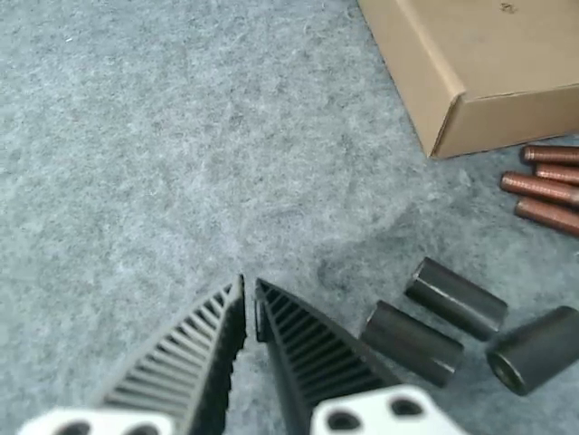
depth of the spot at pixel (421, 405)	0.074 meters
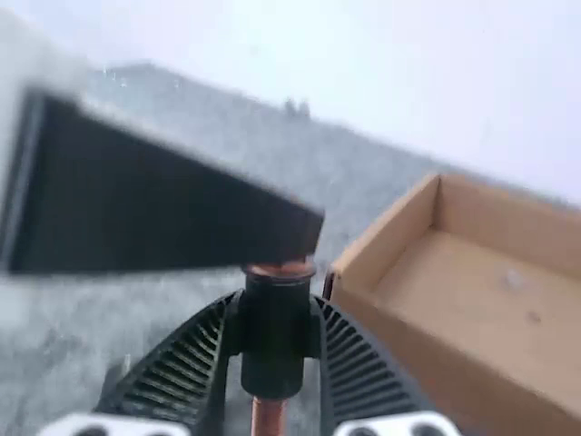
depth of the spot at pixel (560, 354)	0.218 meters
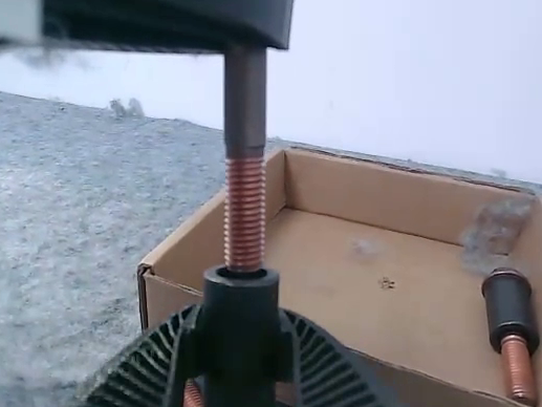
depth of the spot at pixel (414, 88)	0.385 meters
